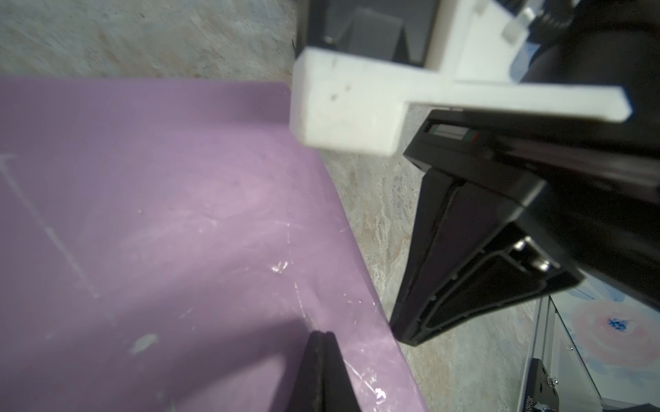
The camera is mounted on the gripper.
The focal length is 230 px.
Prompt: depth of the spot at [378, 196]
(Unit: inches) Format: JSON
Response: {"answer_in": 10.7}

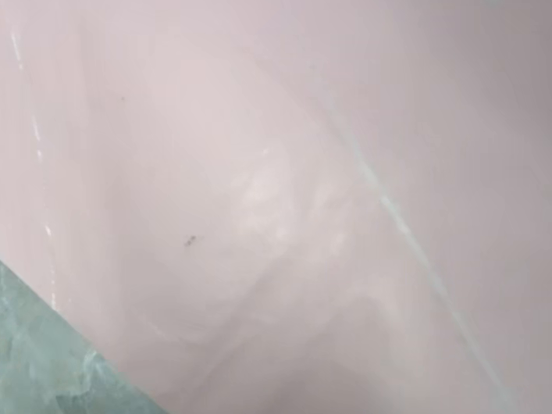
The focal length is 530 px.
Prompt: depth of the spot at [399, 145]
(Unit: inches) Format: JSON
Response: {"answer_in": 4.1}

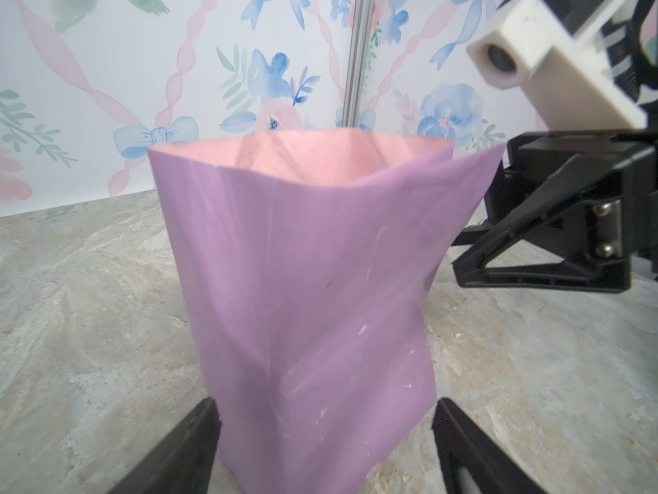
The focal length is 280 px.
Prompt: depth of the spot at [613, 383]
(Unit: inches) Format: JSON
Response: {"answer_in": 10.8}

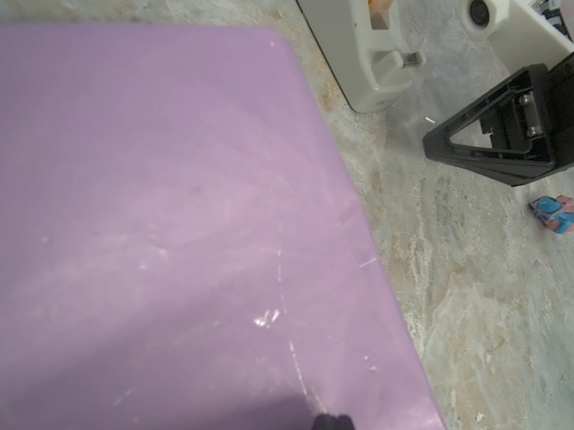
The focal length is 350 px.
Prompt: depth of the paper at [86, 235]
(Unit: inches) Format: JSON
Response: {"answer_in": 3.1}

